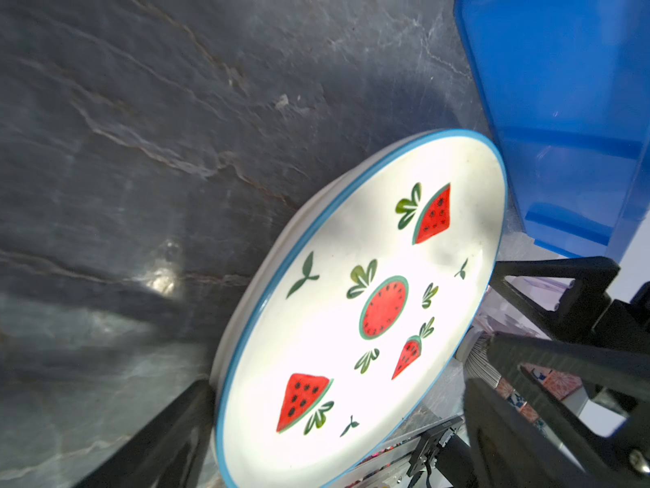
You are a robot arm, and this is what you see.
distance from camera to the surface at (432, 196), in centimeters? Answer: around 14.0 cm
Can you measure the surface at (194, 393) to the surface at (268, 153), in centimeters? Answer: around 7.8 cm
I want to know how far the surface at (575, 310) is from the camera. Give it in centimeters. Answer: around 19.4 cm
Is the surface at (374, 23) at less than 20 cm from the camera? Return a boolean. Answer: true
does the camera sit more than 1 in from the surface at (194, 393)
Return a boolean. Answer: true
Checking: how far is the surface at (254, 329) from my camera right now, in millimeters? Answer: around 90 mm
